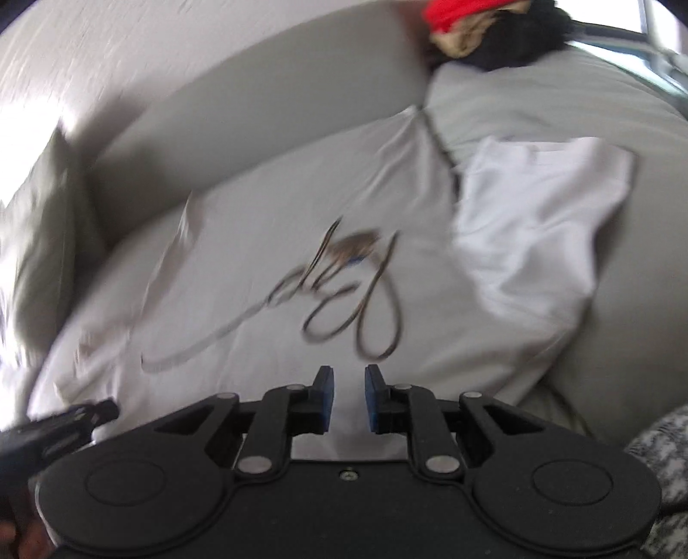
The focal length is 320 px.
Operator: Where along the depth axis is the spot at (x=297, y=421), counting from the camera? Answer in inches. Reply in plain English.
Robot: From where the picture was taken, the spot at (x=297, y=421) is about 3.5 in away.
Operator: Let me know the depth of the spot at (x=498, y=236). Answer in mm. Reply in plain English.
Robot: In camera coordinates, the spot at (x=498, y=236) has a depth of 224 mm.
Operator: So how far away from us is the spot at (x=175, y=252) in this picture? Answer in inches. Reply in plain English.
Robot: The spot at (x=175, y=252) is at a depth of 17.0 in.
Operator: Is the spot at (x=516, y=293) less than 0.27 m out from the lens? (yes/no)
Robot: Yes
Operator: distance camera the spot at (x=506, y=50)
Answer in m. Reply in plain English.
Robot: In this image, the depth of the spot at (x=506, y=50) is roughly 0.308 m.
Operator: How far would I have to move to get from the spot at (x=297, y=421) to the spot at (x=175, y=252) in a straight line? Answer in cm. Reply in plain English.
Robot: distance from the spot at (x=297, y=421) to the spot at (x=175, y=252) is roughly 43.9 cm
